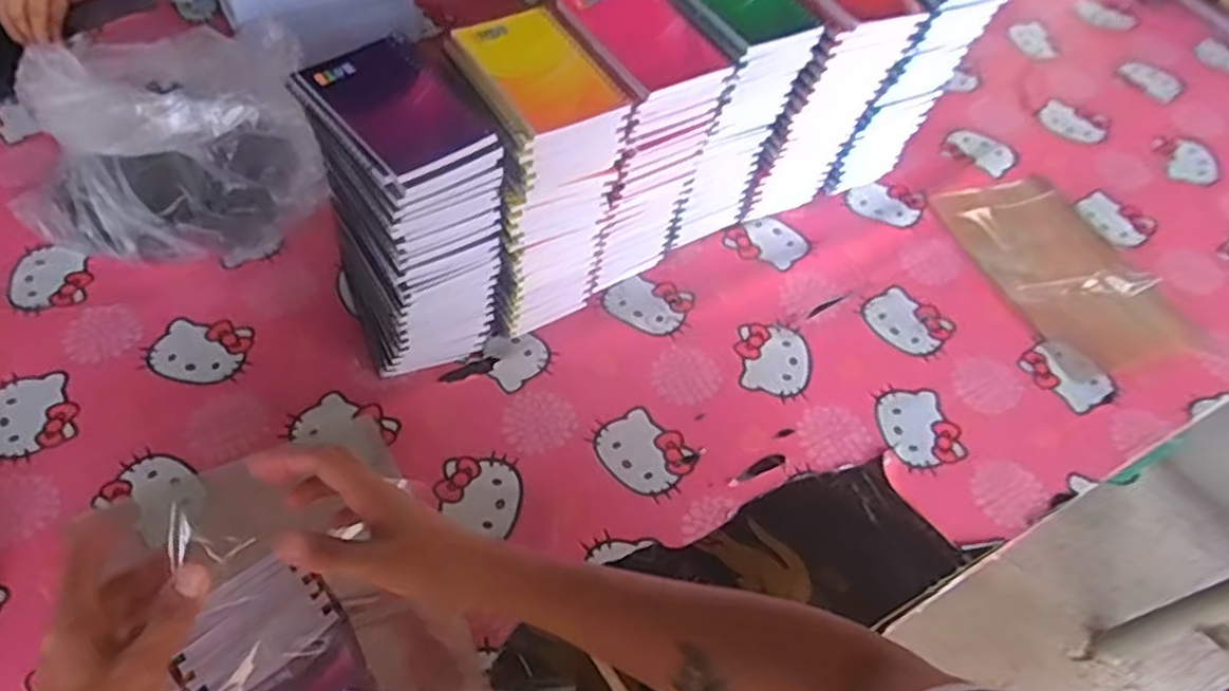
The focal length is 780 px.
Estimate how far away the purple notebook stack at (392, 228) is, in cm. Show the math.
Endpoints: (379, 39), (464, 360)
Actual size ~ 27.0 cm
Size in the image = sqrt((464 - 379)**2 + (360 - 39)**2) = 332 px
Depth = focal length * actual size / size in the image = 780 * 27.0 / 332 = 63.4 cm
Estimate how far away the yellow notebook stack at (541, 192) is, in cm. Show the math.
Endpoints: (529, 10), (579, 308)
Actual size ~ 25.8 cm
Size in the image = sqrt((579 - 529)**2 + (308 - 10)**2) = 302 px
Depth = focal length * actual size / size in the image = 780 * 25.8 / 302 = 66.6 cm
